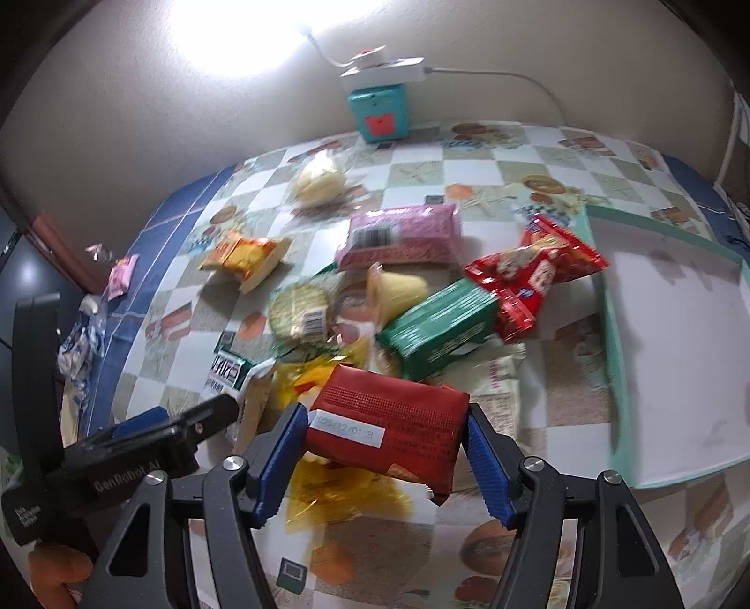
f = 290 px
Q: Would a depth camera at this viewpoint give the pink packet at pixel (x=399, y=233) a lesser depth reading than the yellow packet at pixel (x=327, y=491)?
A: No
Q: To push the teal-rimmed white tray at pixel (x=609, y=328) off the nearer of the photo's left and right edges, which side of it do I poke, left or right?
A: Left
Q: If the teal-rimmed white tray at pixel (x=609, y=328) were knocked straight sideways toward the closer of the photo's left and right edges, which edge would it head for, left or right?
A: Right
